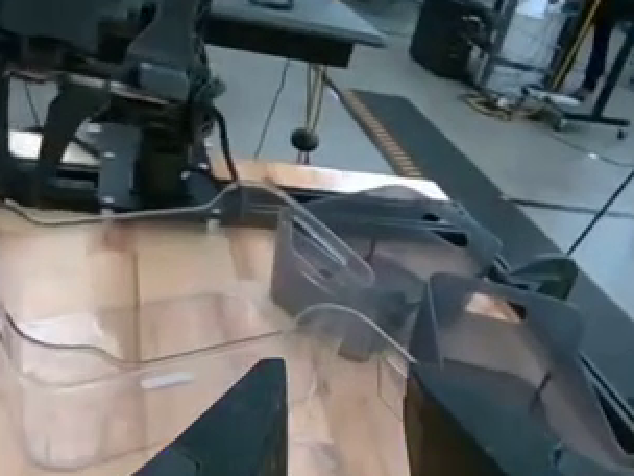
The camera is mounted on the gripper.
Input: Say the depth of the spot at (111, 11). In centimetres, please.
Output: 37.5 centimetres.
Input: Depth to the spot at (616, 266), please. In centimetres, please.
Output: 300.0 centimetres.
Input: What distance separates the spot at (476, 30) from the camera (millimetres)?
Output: 4864 millimetres.
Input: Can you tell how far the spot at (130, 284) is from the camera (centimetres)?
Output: 58.4 centimetres.
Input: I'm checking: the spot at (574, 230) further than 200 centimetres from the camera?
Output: Yes.
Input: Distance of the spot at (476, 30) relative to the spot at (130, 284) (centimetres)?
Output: 471.2 centimetres.
